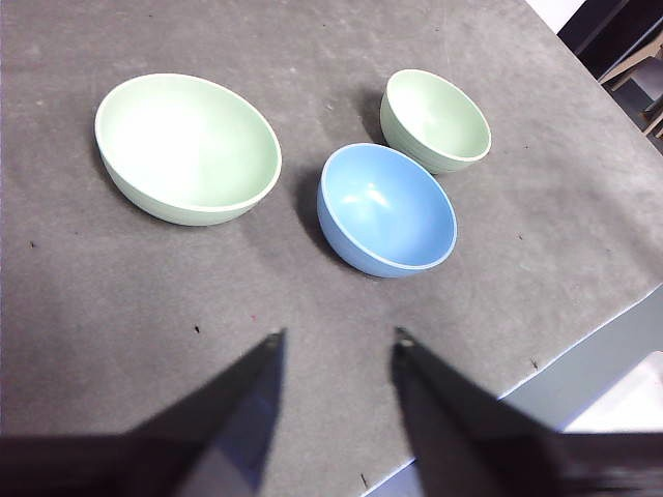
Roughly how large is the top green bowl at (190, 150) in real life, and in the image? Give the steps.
True size ~ 13.7 cm
Opposite edges: (122, 84), (248, 209)
Size in pixels = sqrt((248 - 122)**2 + (209 - 84)**2) = 177 px
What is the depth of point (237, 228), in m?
0.405
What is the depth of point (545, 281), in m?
0.543
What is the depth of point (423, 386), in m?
0.099
